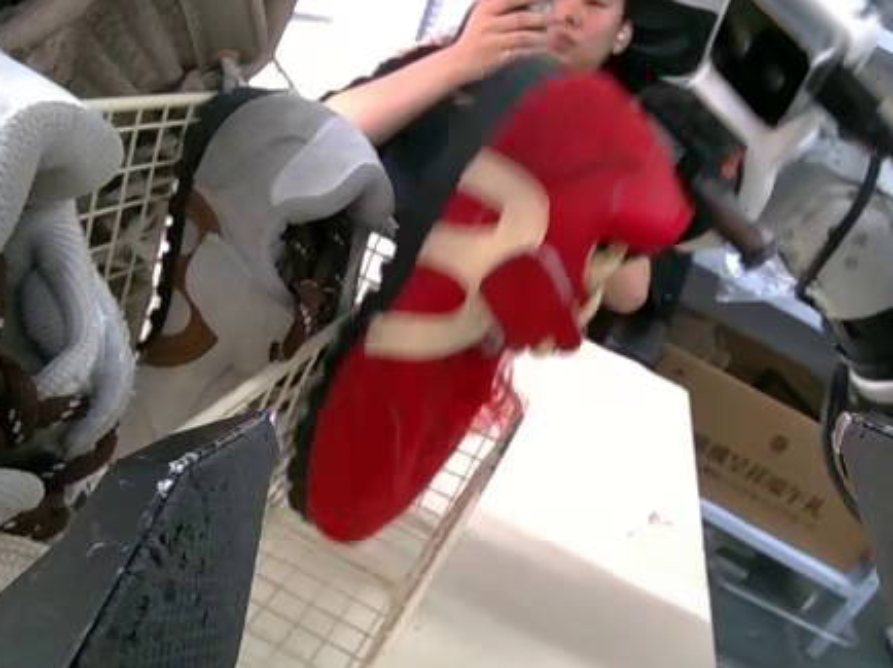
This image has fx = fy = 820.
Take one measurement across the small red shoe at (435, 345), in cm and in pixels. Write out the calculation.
Physical size ≈ 15.9 cm
Edges: (291, 501), (646, 117)
Size in pixels = √((646 - 291)² + (501 - 117)²) = 523 px
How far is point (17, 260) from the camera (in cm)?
13.3
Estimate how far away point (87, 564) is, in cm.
6.3
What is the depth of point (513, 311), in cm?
22.0
